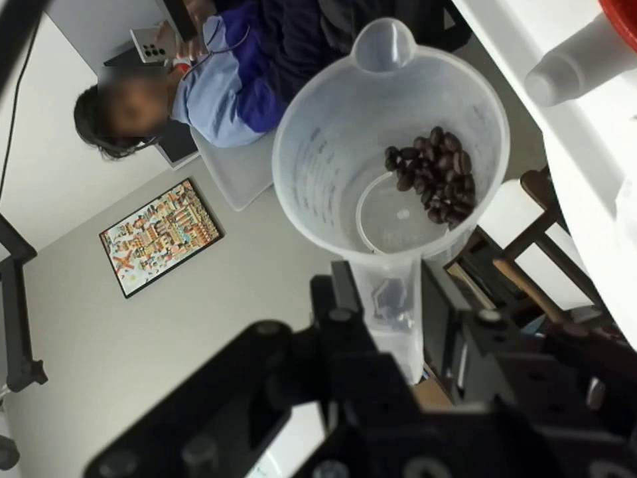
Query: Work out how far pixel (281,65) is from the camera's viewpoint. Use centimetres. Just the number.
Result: 118.4
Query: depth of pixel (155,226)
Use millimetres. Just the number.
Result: 3309
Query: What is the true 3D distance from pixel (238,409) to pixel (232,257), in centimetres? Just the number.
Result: 299.8
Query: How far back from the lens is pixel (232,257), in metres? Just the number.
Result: 3.047
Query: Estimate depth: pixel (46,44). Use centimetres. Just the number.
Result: 243.4
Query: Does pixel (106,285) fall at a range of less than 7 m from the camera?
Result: Yes
